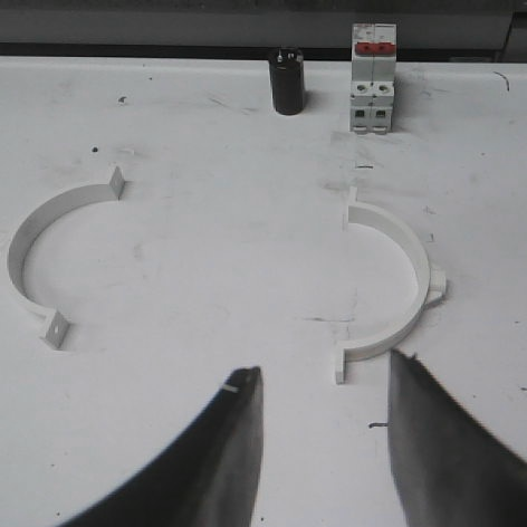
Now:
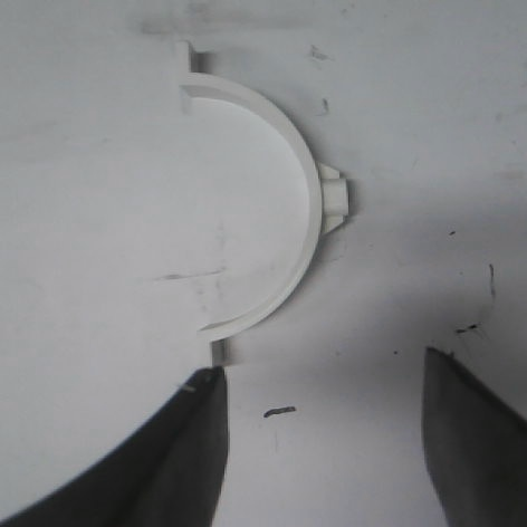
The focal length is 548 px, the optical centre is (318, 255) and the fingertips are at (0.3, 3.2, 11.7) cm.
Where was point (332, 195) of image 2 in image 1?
[437, 277]
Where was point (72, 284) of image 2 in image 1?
[248, 313]
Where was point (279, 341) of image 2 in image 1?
[386, 373]
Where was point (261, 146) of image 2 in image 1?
[389, 253]
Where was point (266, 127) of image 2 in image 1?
[392, 243]
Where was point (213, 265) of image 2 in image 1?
[346, 316]
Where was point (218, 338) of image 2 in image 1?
[341, 362]
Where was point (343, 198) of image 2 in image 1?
[443, 281]
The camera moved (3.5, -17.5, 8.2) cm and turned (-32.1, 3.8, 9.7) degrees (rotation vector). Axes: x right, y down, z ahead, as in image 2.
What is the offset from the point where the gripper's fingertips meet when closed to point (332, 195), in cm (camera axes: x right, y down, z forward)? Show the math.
Match in image 1: (437, 277)
Lens distortion: small
Corrected for the turn = (437, 277) rotated by (32.1, -3.8, -9.7) degrees = (388, -77)
Parallax in y = -77 - 195 = -272 px
Pixels from centre = -77 - 255 = -332 px
Depth = (focal length × move down - pixels from centre × move ahead) / parallax = (548 × (-17.5) - (-332) × 8.2) / (-272) = (-9590 - (-2722.4)) / (-272) = -6867.6 / (-272) = 25.2 cm
Right of the camera = (x - centre x) × depth / focal length = (332 - 318) × 25.2 / 548 = 0.6 cm
Down from the camera = (y - centre y) × depth / focal length = (195 - 255) × 25.2 / 548 = -2.8 cm
From the fingertips = (right, down, depth) - fingertips = (0.6, -2.8, 25.2) - (0.3, 3.2, 11.7) = (0.3, -6.0, 13.5) cm
Between the fingers? no
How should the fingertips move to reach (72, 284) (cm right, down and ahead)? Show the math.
Match in image 1: (248, 313)
Lens distortion: small
Corrected for the turn = (248, 313) rotated by (32.1, -3.8, -9.7) degrees = (184, 4)
Parallax in y = 4 - 284 = -280 px
Pixels from centre = 4 - 255 = -251 px
Depth = (focal length × move down - pixels from centre × move ahead) / parallax = (548 × (-17.5) - (-251) × 8.2) / (-280) = (-9590 - (-2058.2)) / (-280) = -7531.8 / (-280) = 26.9 cm
Right of the camera = (x - centre x) × depth / focal length = (72 - 318) × 26.9 / 548 = -12.1 cm
Down from the camera = (y - centre y) × depth / focal length = (284 - 255) × 26.9 / 548 = 1.4 cm
From the fingertips = (right, down, depth) - fingertips = (-12.1, 1.4, 26.9) - (0.3, 3.2, 11.7) = (-12.4, -1.8, 15.2) cm
Between the fingers? no
